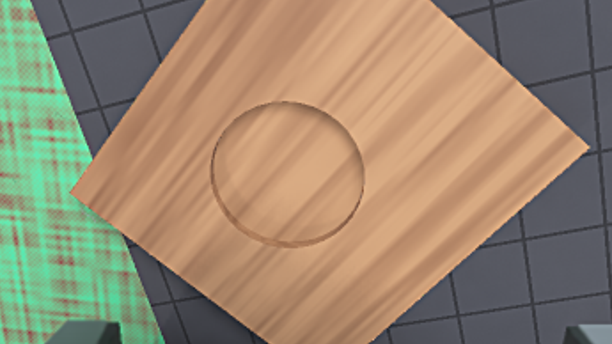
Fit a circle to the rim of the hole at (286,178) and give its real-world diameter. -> 0.053 m
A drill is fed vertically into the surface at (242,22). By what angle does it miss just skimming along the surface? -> 90 deg
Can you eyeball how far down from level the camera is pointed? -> 70 deg
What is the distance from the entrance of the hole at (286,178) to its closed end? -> 0.005 m
